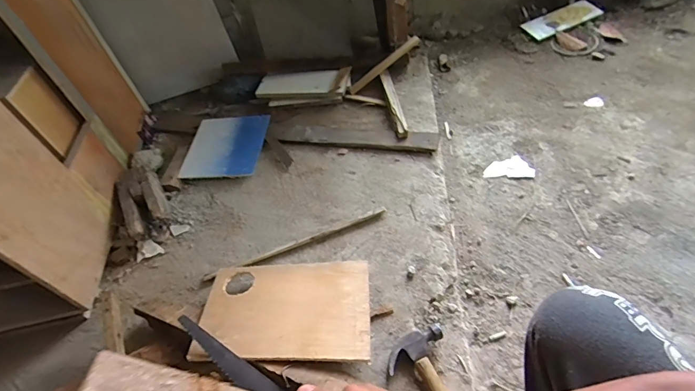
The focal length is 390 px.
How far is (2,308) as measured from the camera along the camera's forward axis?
0.930 metres

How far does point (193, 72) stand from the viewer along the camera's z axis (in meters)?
1.354

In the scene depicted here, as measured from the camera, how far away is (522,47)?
4.463ft

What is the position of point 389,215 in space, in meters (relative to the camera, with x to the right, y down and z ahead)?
(0.100, 0.049, 0.948)

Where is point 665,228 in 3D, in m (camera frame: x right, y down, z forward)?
(0.702, 0.073, 0.855)

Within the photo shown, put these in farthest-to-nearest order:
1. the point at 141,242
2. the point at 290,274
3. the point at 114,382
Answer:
the point at 141,242, the point at 290,274, the point at 114,382

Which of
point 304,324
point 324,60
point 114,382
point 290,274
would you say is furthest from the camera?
point 324,60

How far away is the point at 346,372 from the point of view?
0.706 meters

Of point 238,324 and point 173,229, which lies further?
point 173,229

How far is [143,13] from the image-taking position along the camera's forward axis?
1.221 meters

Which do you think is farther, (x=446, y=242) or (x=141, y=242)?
(x=141, y=242)

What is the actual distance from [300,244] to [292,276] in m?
0.107

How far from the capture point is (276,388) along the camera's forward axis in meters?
0.680

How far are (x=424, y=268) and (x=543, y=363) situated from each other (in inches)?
18.76

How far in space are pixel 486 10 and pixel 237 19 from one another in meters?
0.876

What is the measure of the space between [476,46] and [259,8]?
2.518 ft

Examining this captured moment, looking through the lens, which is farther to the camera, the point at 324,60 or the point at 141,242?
the point at 324,60

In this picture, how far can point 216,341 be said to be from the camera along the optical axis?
0.723 m

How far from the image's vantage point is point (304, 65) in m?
1.320

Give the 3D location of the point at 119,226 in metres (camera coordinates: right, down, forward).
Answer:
(-0.586, 0.079, 1.027)

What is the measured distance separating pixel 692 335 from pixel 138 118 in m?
1.499

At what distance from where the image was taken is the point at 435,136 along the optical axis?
3.546 ft

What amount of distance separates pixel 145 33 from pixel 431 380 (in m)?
1.277
